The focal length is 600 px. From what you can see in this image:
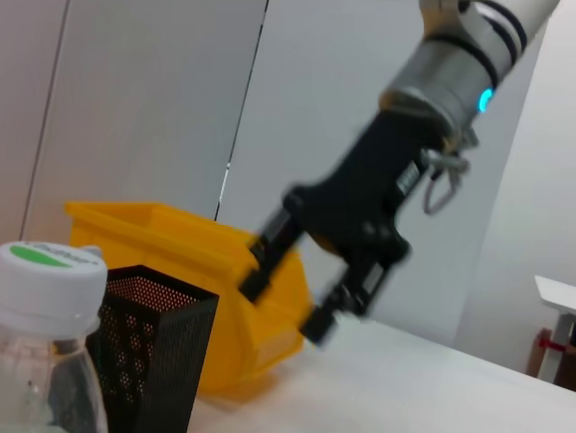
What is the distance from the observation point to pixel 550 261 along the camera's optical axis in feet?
8.509

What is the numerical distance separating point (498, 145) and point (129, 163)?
0.493 metres

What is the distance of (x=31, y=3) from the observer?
1.709 ft

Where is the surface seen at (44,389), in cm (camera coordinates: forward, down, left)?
(17.0, 4.8, 6.8)

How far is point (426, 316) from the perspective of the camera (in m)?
0.887

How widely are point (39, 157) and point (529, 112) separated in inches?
93.26

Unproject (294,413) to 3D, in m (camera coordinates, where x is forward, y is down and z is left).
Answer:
(0.528, 0.171, -0.006)

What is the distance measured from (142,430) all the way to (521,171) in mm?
2482

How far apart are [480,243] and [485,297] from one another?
1964mm

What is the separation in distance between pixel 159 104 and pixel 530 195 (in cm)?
220.0

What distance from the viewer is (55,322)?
165 mm

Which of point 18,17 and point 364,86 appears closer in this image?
point 18,17

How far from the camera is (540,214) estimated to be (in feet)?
8.487

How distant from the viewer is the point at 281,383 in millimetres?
583

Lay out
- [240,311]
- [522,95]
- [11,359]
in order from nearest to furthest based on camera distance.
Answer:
[11,359] → [240,311] → [522,95]

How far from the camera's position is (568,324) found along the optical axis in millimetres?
2107

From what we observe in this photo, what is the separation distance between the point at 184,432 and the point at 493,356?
2519mm

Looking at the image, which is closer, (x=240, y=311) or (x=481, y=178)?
(x=240, y=311)

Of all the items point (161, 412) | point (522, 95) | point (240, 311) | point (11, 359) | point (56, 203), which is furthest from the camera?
point (522, 95)

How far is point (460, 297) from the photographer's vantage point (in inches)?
34.41

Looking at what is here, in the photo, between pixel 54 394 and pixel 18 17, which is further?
pixel 18 17

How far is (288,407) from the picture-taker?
1.758 ft

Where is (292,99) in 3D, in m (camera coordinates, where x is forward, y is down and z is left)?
(0.910, -0.177, -0.007)
